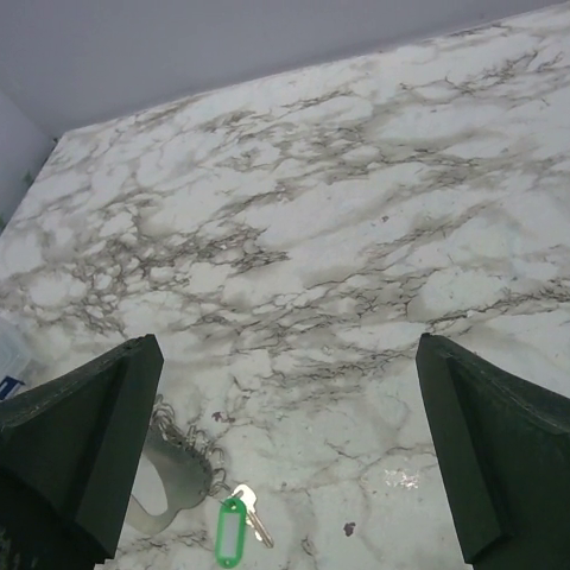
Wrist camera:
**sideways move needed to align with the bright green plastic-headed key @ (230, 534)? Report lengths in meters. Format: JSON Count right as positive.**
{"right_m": -0.050}

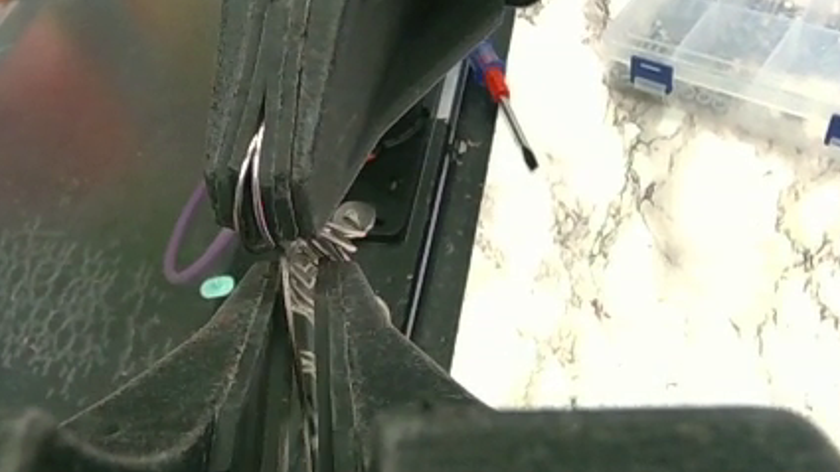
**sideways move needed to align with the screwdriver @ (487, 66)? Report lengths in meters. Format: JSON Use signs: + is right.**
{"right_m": 0.113}

